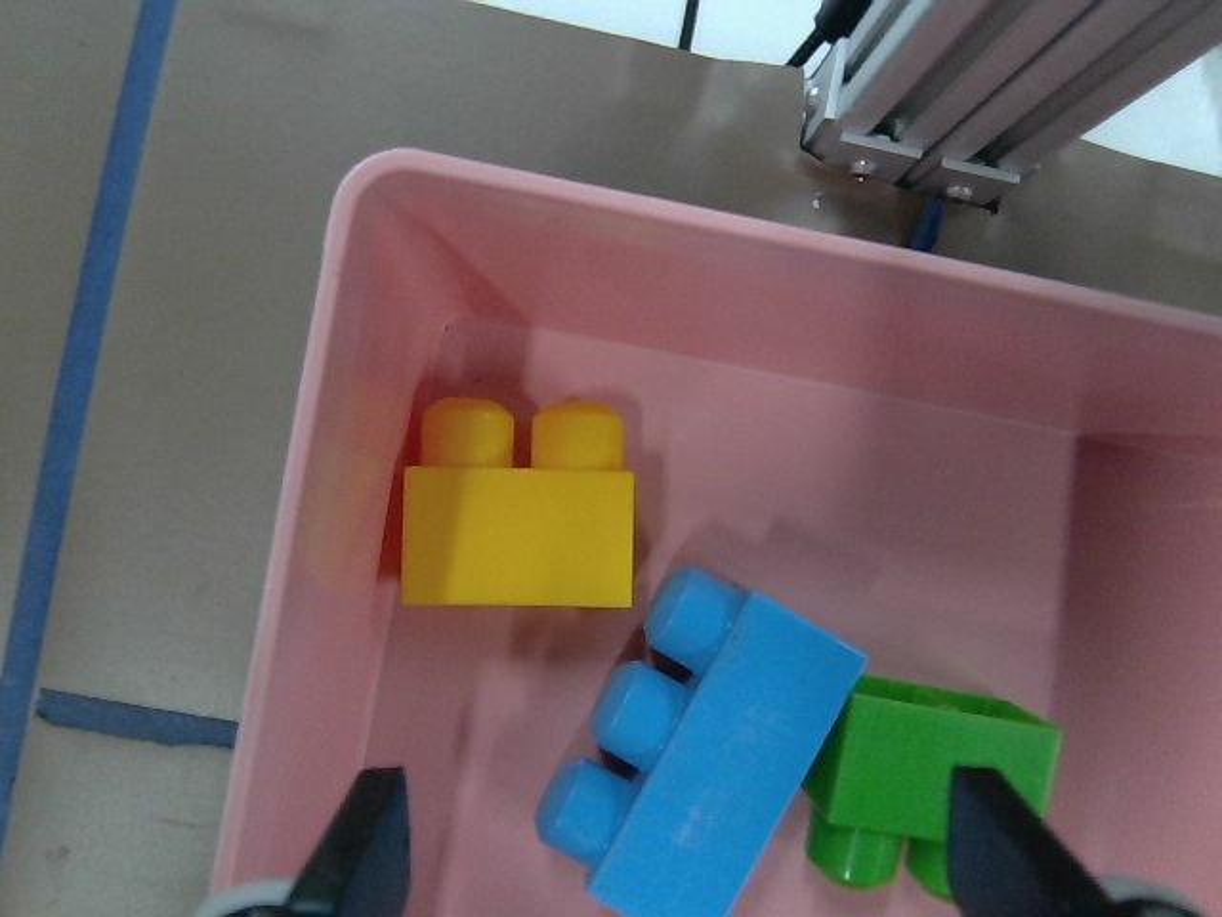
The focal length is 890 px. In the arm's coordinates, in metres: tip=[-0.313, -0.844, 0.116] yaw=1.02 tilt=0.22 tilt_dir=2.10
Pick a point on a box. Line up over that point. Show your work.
Box: pixel (957, 459)
Spot straight below the gripper: (630, 694)
Error right in the picture ≈ 0.111 m
Error up in the picture ≈ 0.067 m
Picture right, in the arm's axes = (cos(yaw), sin(yaw)) = (cos(1.02), sin(1.02)) = (0.523, 0.852)
Picture up, in the arm's axes = (-sin(yaw), cos(yaw)) = (-0.852, 0.523)
Move = error right × picture right + error up × picture up = 0.111 × (0.523, 0.852) + 0.067 × (-0.852, 0.523) = (0.001, 0.130) m
Goal = tip + move = (-0.313, -0.844) + (0.001, 0.130) = (-0.312, -0.714) m
Length of the move = √(0.001² + 0.130²) = 0.130 m
Lined up to begin with (within 0.02 m)? 0.130 ≥ 0.02, so no
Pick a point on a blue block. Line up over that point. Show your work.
Blue block: pixel (722, 744)
Spot straight below the gripper: (630, 694)
Error right in the picture ≈ 0.024 m
Error up in the picture ≈ -0.013 m
Picture right, in the arm's axes = (cos(yaw), sin(yaw)) = (cos(1.02), sin(1.02)) = (0.523, 0.852)
Picture up, in the arm's axes = (-sin(yaw), cos(yaw)) = (-0.852, 0.523)
Move = error right × picture right + error up × picture up = 0.024 × (0.523, 0.852) + (-0.013) × (-0.852, 0.523) = (0.024, 0.014) m
Goal = tip + move = (-0.313, -0.844) + (0.024, 0.014) = (-0.289, -0.830) m
Length of the move = √(0.024² + 0.014²) = 0.028 m
Lined up to begin with (within 0.02 m)? 0.028 ≥ 0.02, so no
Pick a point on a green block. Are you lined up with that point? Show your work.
Green block: pixel (881, 774)
Spot straight below the gripper: (630, 694)
Error right in the picture ≈ 0.069 m
Error up in the picture ≈ -0.023 m
Picture right, in the arm's axes = (cos(yaw), sin(yaw)) = (cos(1.02), sin(1.02)) = (0.523, 0.852)
Picture up, in the arm's axes = (-sin(yaw), cos(yaw)) = (-0.852, 0.523)
Move = error right × picture right + error up × picture up = 0.069 × (0.523, 0.852) + (-0.023) × (-0.852, 0.523) = (0.056, 0.047) m
Goal = tip + move = (-0.313, -0.844) + (0.056, 0.047) = (-0.257, -0.797) m
Length of the move = √(0.056² + 0.047²) = 0.073 m
Lined up (within 0.02 m)? 0.073 ≥ 0.02, so no
